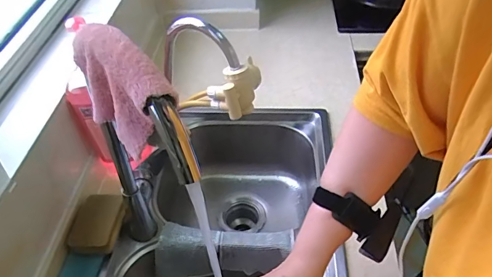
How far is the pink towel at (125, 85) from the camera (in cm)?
39.0
